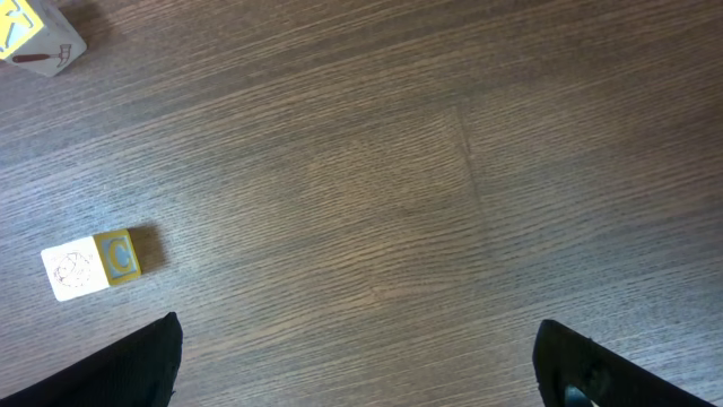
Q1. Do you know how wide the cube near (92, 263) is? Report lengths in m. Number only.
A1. 0.028

